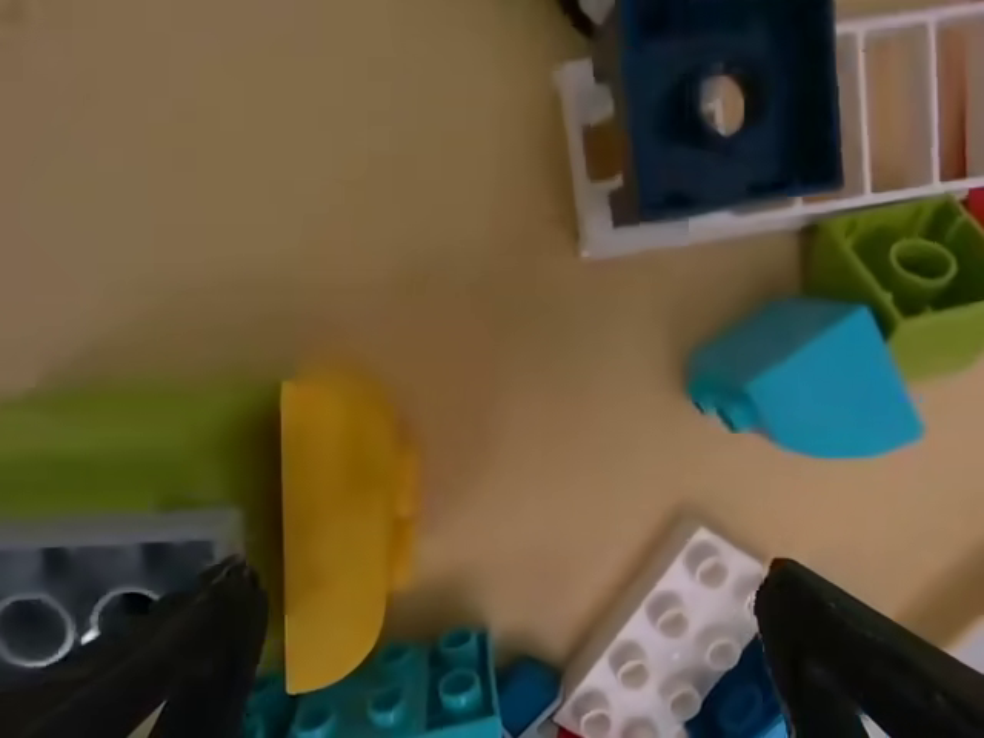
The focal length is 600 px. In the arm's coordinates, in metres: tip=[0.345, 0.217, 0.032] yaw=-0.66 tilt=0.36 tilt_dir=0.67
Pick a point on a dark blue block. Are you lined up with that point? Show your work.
Dark blue block: at (661, 154)
Spot straight below the gripper: (487, 487)
Offset right in the picture: about 0.025 m
Offset up in the picture: about 0.069 m
Picture right, in the arm's axes = (cos(yaw), sin(yaw)) = (cos(-0.66), sin(-0.66)) = (0.790, -0.613)
Picture up, in the arm's axes = (-sin(yaw), cos(yaw)) = (0.613, 0.790)
Move = offset right * picture right + offset up * picture up = 0.025 * (0.790, -0.613) + 0.069 * (0.613, 0.790) = (0.062, 0.039) m
Goal = tip + move = (0.345, 0.217) + (0.062, 0.039) = (0.407, 0.256) m
Distance to move = sqrt(0.062^2 + 0.039^2) = 0.073 m
Lined up (within 0.02 m)? 0.073 >= 0.02, so no
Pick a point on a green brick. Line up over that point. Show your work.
Green brick: at (140, 446)
Spot straight below the gripper: (487, 487)
Offset right in the picture: about -0.071 m
Offset up in the picture: about 0.018 m
Picture right, in the arm's axes = (cos(yaw), sin(yaw)) = (cos(-0.66), sin(-0.66)) = (0.790, -0.613)
Picture up, in the arm's axes = (-sin(yaw), cos(yaw)) = (0.613, 0.790)
Move = offset right * picture right + offset up * picture up = -0.071 * (0.790, -0.613) + 0.018 * (0.613, 0.790) = (-0.045, 0.058) m
Goal = tip + move = (0.345, 0.217) + (-0.045, 0.058) = (0.300, 0.275) m
Distance to move = sqrt((-0.045)^2 + 0.058^2) = 0.073 m
Already lined up (within 0.02 m)? 0.073 >= 0.02, so no
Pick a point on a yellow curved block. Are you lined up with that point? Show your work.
Yellow curved block: at (335, 525)
Spot straight below the gripper: (487, 487)
Offset right in the picture: about -0.032 m
Offset up in the picture: about 0.003 m
Picture right, in the arm's axes = (cos(yaw), sin(yaw)) = (cos(-0.66), sin(-0.66)) = (0.790, -0.613)
Picture up, in the arm's axes = (-sin(yaw), cos(yaw)) = (0.613, 0.790)
Move = offset right * picture right + offset up * picture up = -0.032 * (0.790, -0.613) + 0.003 * (0.613, 0.790) = (-0.023, 0.022) m
Goal = tip + move = (0.345, 0.217) + (-0.023, 0.022) = (0.322, 0.239) m
Distance to move = sqrt((-0.023)^2 + 0.022^2) = 0.032 m
Lined up (within 0.02 m)? 0.032 >= 0.02, so no
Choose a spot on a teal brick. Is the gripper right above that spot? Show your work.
Teal brick: at (386, 694)
Spot straight below the gripper: (487, 487)
Offset right in the picture: about -0.025 m
Offset up in the picture: about -0.041 m
Picture right, in the arm's axes = (cos(yaw), sin(yaw)) = (cos(-0.66), sin(-0.66)) = (0.790, -0.613)
Picture up, in the arm's axes = (-sin(yaw), cos(yaw)) = (0.613, 0.790)
Move = offset right * picture right + offset up * picture up = -0.025 * (0.790, -0.613) + (-0.041) * (0.613, 0.790) = (-0.045, -0.017) m
Goal = tip + move = (0.345, 0.217) + (-0.045, -0.017) = (0.300, 0.200) m
Distance to move = sqrt((-0.045)^2 + (-0.017)^2) = 0.048 m
Lined up (within 0.02 m)? 0.048 >= 0.02, so no
